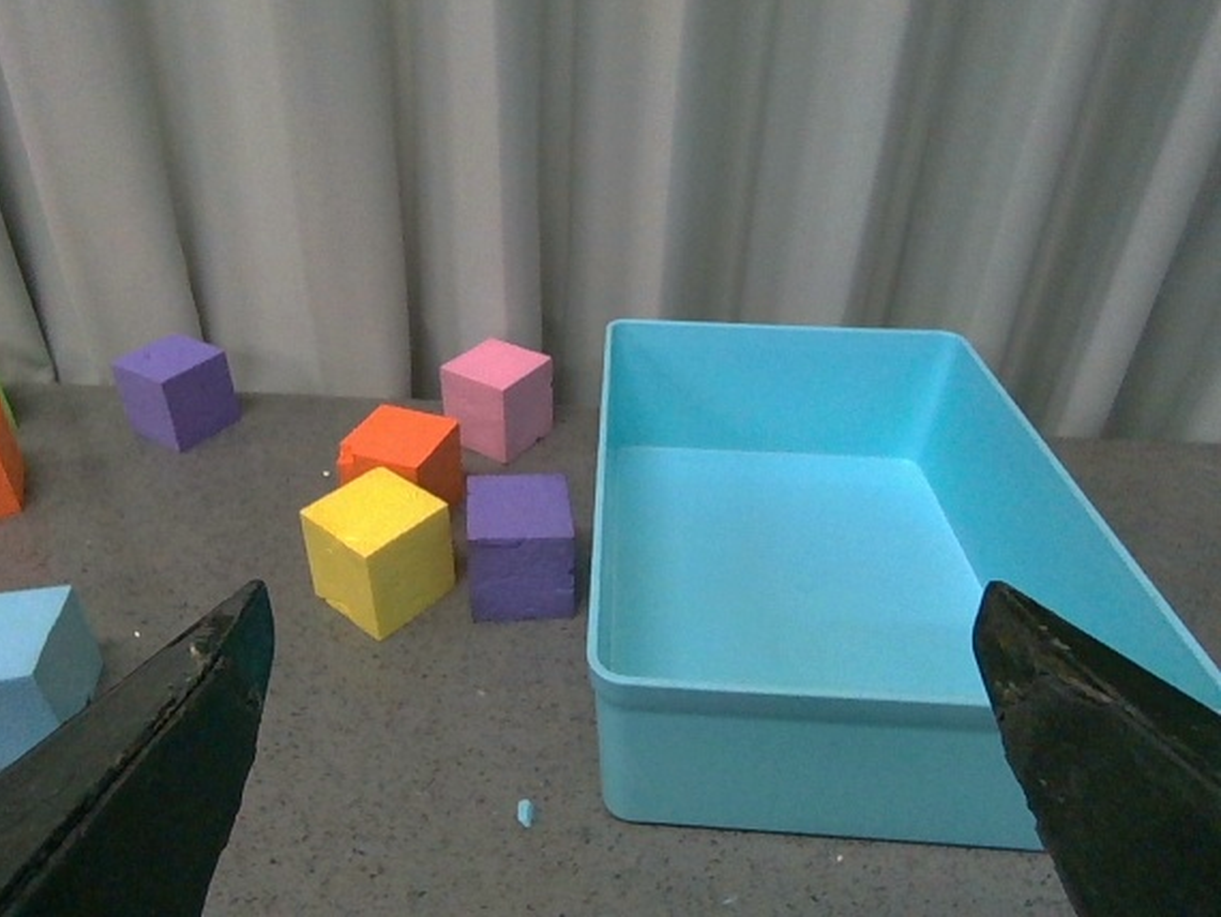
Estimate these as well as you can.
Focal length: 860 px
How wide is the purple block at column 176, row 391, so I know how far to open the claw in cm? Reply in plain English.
Looks like 8.4 cm.
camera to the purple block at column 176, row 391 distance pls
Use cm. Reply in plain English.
The depth is 62.7 cm.
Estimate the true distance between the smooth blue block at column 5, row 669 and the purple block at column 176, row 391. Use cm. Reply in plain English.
Around 28.3 cm, point to point.
